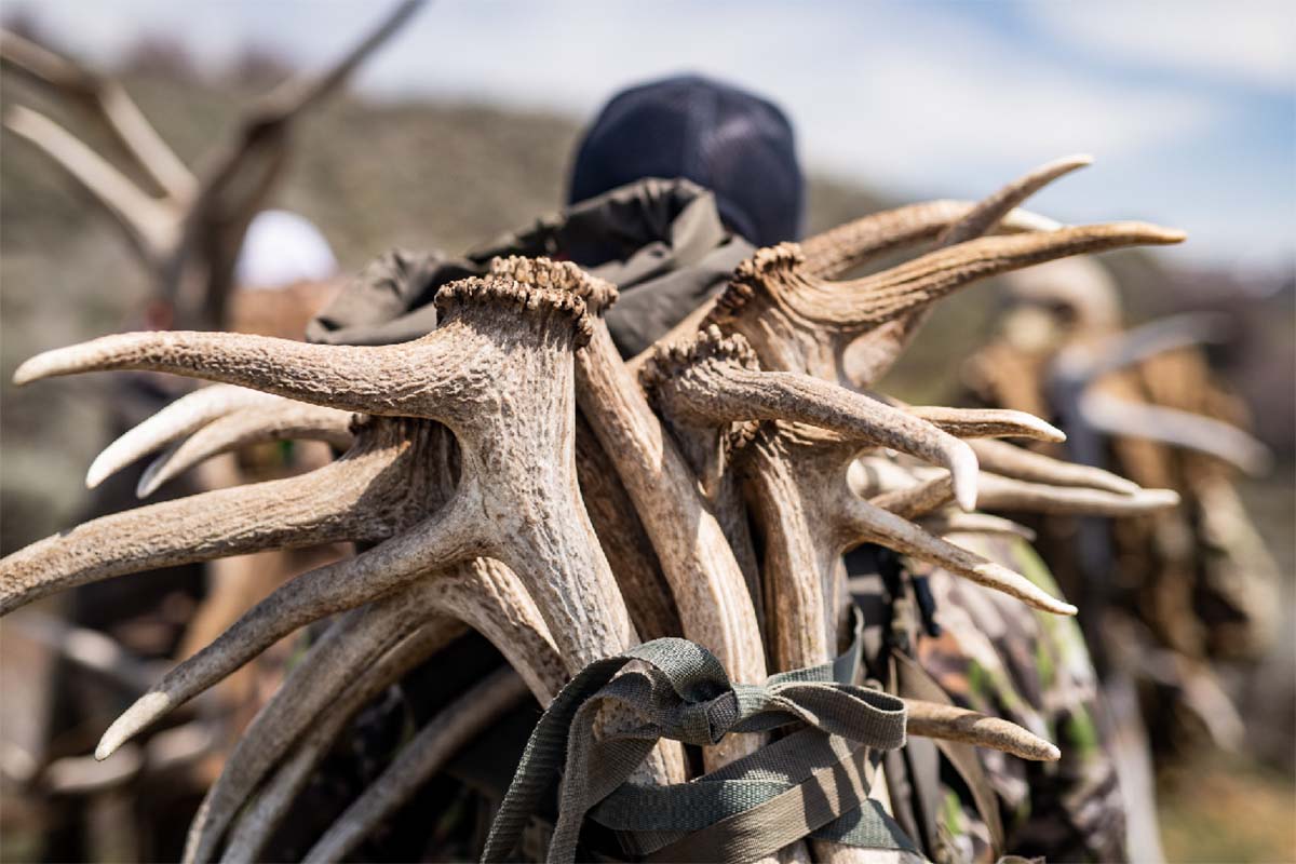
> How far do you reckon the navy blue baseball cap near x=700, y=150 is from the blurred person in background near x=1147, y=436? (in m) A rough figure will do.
1.8 m.
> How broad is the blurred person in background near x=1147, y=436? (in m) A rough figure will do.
0.4 m.
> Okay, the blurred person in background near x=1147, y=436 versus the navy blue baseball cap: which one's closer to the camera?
The navy blue baseball cap.
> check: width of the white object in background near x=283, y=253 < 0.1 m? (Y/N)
N.
